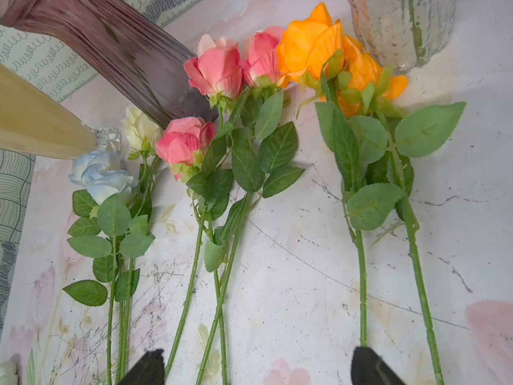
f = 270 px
Question: Which direction, right or left, would you tug the orange rose stem near (411, 222) to get it nearer the middle of the image?
Answer: Left.

Question: After a horizontal flip of the picture, would the leafy flower stem near (192, 278) sit further to the left or right than the orange rose stem near (411, 222)?
Answer: Right.

